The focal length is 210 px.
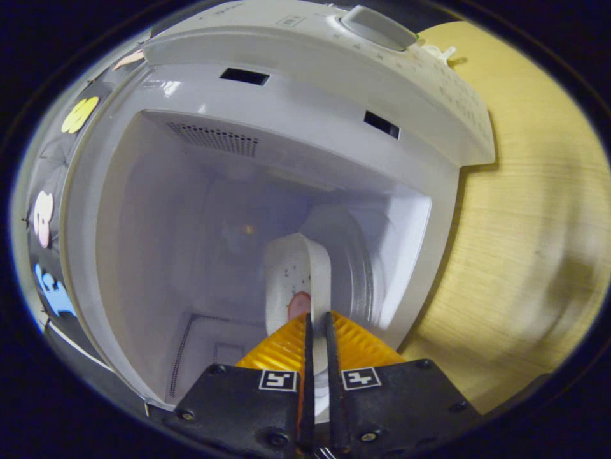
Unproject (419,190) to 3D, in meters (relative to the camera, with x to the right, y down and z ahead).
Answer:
(0.072, -0.028, 0.112)

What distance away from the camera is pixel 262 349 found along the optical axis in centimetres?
8.7

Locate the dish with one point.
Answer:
[299, 281]

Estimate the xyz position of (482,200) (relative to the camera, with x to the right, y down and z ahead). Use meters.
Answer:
(0.135, -0.027, 0.111)

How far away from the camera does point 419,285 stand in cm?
13.1

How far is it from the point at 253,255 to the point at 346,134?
1.091ft

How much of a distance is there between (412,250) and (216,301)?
39.5 centimetres

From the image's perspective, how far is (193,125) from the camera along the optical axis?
3.40 inches

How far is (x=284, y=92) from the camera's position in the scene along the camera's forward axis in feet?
0.26

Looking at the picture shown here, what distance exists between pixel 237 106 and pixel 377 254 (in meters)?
0.15

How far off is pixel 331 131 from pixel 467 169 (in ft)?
0.41

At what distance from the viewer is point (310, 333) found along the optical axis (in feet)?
0.36

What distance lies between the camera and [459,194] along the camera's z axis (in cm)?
13.1

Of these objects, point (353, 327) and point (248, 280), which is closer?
point (353, 327)

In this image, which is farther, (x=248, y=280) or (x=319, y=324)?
(x=248, y=280)

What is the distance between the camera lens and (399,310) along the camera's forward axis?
0.428 ft

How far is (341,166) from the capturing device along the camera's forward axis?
0.360ft
